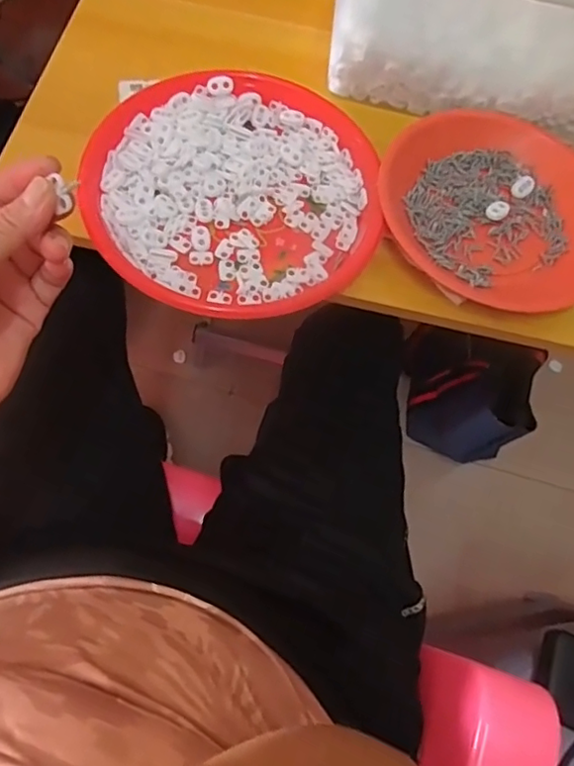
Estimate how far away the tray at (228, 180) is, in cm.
48.4
